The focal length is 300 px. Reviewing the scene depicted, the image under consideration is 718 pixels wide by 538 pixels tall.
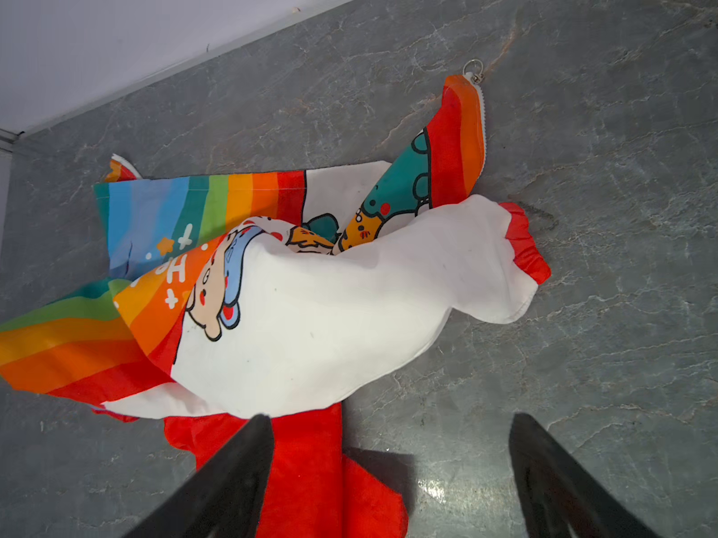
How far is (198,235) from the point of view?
0.413 meters

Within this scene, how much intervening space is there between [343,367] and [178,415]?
24.1 centimetres

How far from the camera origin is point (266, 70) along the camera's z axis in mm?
412

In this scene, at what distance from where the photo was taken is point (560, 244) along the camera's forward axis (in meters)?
0.253

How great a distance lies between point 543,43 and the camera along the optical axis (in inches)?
10.84

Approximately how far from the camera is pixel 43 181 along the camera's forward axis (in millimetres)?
589

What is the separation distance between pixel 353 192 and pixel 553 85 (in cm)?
22.2

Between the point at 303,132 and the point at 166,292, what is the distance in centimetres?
22.9

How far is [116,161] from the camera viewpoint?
0.513 metres

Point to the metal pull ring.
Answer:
[473,67]

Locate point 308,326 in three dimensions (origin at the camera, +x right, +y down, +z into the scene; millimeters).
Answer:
(-33, 37, 215)

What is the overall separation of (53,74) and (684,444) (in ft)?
2.960

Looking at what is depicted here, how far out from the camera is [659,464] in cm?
21.3

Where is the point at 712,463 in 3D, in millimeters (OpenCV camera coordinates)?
(261, 136, 201)

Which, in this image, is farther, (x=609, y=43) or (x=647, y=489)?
(x=609, y=43)

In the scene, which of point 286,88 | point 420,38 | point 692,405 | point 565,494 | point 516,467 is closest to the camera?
point 565,494

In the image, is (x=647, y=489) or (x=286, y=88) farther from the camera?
(x=286, y=88)

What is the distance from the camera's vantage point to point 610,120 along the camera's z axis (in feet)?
0.808
